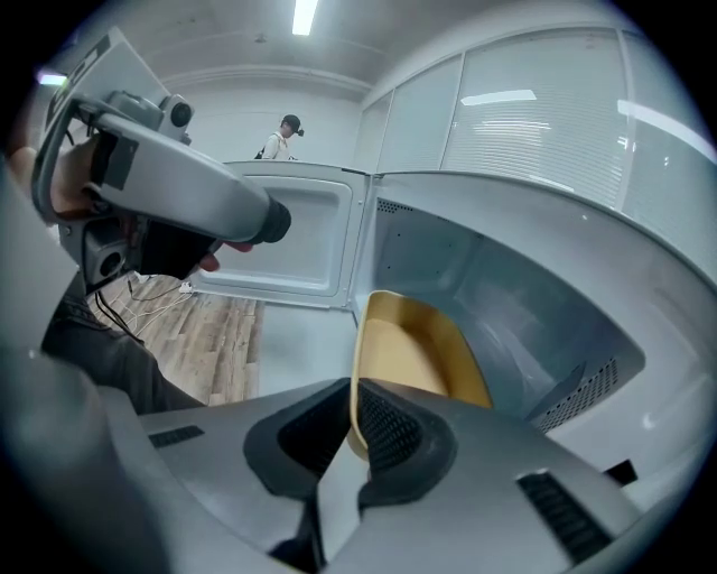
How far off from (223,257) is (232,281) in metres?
0.049

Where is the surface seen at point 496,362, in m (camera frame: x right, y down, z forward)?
(0.250, 0.128, 0.242)

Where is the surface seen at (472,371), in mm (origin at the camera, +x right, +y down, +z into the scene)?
(111, 78, 138)

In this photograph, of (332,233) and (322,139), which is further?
(322,139)

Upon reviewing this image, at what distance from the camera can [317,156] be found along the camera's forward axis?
2361 millimetres

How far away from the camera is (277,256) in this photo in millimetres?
273

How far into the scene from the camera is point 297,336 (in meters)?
0.269

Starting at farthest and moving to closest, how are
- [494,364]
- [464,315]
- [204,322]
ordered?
[204,322], [464,315], [494,364]

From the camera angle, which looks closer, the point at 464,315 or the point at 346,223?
the point at 346,223

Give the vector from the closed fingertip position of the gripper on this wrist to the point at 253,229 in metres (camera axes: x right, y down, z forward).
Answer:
(-0.034, -0.078, -0.048)

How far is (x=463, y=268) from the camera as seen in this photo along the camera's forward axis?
348 millimetres

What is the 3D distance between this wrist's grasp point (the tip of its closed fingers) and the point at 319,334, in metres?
0.187

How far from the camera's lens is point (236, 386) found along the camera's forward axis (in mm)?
747

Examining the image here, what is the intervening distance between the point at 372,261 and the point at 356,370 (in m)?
0.201

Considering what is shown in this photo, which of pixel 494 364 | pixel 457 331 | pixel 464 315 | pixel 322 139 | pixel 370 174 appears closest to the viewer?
pixel 457 331

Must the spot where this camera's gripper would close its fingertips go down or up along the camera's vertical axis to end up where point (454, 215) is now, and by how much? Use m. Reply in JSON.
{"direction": "up", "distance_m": 0.104}

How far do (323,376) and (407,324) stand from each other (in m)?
0.136

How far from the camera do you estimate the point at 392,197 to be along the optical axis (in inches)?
6.96

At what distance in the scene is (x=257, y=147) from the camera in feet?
5.430

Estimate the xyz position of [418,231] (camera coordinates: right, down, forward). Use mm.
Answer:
(108, -109, 286)

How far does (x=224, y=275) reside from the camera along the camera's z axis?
27.6cm

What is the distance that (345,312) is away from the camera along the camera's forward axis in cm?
34.2

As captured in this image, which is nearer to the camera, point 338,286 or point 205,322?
point 338,286

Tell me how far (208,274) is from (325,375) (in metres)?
0.292

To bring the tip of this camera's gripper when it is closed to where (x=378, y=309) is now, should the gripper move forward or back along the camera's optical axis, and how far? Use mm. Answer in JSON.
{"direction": "forward", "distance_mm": 76}

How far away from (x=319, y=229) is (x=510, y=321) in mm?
385

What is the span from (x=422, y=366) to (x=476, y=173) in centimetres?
16.9
